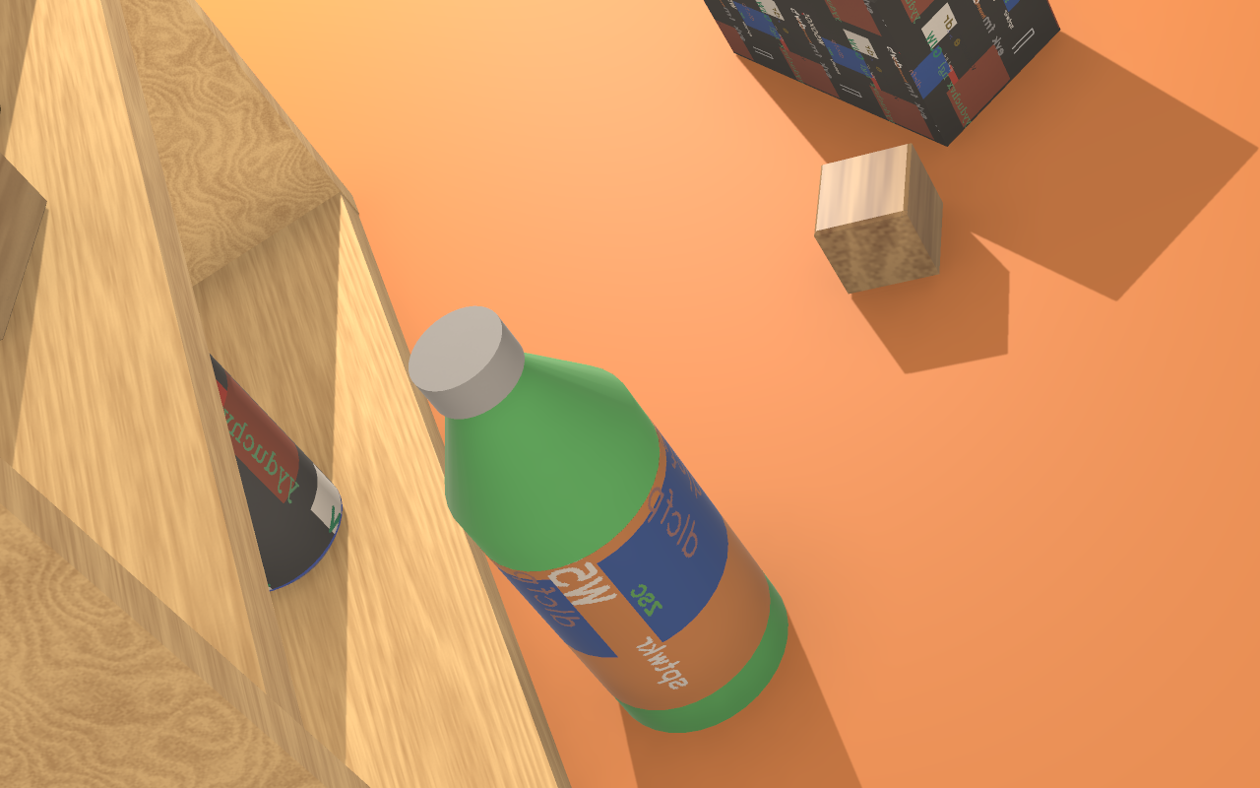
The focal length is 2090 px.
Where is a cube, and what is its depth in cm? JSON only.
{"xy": [879, 219], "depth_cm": 72.6}
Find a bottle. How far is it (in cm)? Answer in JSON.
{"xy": [599, 525], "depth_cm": 59.8}
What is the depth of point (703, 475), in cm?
73.8
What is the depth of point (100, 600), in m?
0.41
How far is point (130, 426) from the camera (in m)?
0.55
